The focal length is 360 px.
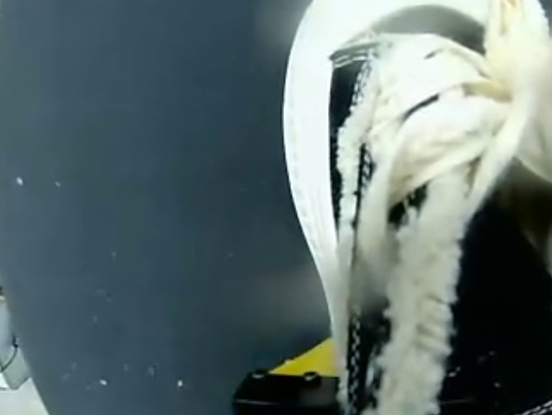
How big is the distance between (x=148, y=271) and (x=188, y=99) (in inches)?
3.45

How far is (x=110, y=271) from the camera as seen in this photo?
0.584 ft

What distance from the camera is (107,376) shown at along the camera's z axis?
0.609ft

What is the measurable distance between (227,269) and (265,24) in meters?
0.12

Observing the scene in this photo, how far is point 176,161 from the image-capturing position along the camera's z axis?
0.567 ft

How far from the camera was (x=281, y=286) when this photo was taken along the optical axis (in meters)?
0.18

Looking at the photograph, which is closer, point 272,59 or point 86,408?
point 272,59

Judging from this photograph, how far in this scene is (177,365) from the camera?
186 millimetres

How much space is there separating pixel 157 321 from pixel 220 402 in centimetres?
6.1

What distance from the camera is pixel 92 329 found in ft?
0.60

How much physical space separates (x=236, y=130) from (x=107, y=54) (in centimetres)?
8.4

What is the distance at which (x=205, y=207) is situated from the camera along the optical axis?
0.18m

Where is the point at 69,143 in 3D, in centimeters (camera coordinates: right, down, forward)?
(-11.2, -3.3, 16.9)

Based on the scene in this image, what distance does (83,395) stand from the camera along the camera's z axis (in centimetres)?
18.7

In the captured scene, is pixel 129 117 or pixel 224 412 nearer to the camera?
pixel 129 117

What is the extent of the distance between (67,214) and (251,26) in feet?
0.45

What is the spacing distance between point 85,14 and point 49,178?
89mm

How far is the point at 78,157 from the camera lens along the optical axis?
17.0 cm

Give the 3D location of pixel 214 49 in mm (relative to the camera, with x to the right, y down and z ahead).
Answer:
(-34, -77, 167)

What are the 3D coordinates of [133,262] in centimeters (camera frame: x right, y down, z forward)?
(-7.6, 2.8, 17.8)
